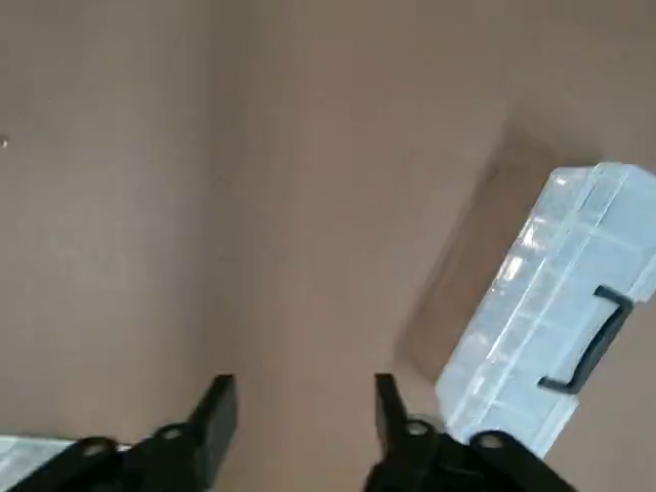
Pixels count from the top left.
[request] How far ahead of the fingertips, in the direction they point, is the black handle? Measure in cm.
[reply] Around 27.2 centimeters
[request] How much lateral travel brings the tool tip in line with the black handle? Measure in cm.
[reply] Right: 31.5 centimeters
